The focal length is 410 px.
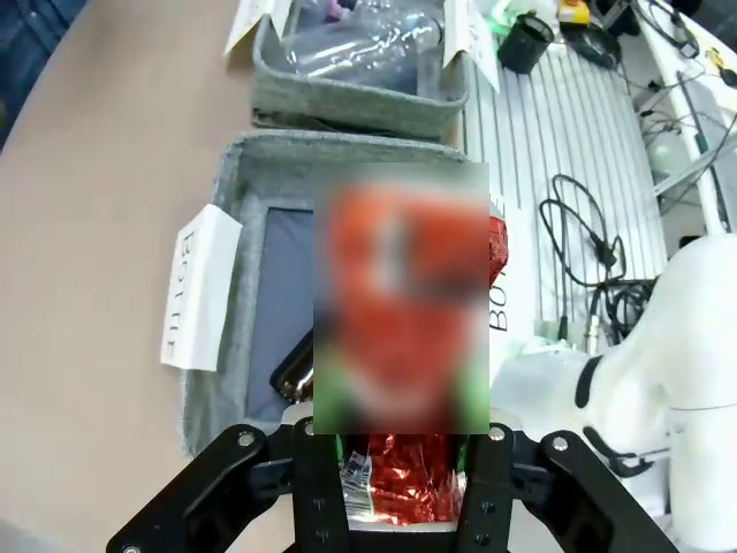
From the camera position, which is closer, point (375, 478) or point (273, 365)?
point (375, 478)

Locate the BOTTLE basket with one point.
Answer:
(344, 156)

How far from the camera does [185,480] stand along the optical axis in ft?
0.28

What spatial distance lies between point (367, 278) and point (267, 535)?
1.116 ft

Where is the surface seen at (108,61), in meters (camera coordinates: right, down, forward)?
(-0.398, -0.351, 0.454)

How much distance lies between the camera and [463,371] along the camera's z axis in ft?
0.35

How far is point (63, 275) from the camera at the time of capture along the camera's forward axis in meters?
0.37

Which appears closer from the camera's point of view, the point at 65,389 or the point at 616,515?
the point at 616,515

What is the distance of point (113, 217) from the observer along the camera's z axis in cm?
39.6

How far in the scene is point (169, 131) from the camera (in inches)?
17.16

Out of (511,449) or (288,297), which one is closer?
(511,449)

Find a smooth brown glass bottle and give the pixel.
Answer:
(293, 370)

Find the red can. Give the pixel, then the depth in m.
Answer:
(392, 490), 0.117 m

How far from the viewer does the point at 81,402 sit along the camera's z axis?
339 mm

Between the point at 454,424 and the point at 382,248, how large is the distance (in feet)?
0.17

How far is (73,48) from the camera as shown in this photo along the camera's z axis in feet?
1.48

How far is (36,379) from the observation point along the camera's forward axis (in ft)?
1.10

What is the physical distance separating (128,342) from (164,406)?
0.242ft

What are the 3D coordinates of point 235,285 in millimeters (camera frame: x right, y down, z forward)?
(-143, -13, 403)
